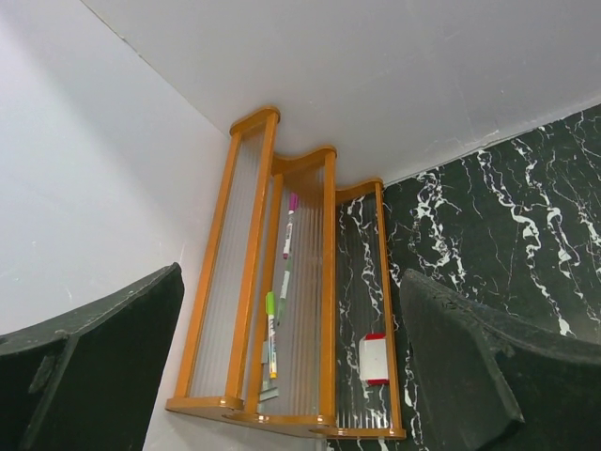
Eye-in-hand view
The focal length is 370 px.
closer one (the spot at pixel (260, 274), the spot at pixel (516, 418)) ... The spot at pixel (516, 418).
the spot at pixel (317, 164) distance to camera ... 74.1 cm.
sensor-to-spot at pixel (15, 291) distance ... 34.1 cm.
the spot at pixel (94, 77) camera distance ... 48.6 cm.
distance the spot at pixel (452, 419) to the spot at pixel (516, 418) ... 3.2 cm.
distance from the spot at pixel (94, 77) to the spot at pixel (317, 164) ... 41.2 cm.
the spot at pixel (464, 103) ↔ the spot at pixel (15, 291) distance ... 70.6 cm.
